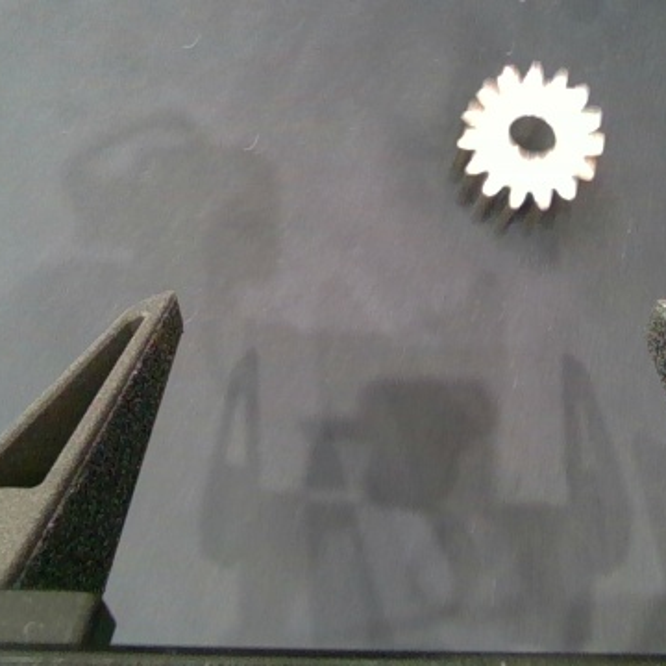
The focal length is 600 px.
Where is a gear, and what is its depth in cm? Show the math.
Location: (531, 141)
Opposite edges: (476, 97), (587, 180)
Size in the image = √((587 − 476)² + (180 − 97)²) = 139 px
True size ≈ 4.2 cm
Depth = focal length × true size ÷ size in the image = 600 × 4.2 ÷ 139 = 18.1 cm
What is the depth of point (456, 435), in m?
0.193
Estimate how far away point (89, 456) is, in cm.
8.3
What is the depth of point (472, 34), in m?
0.207
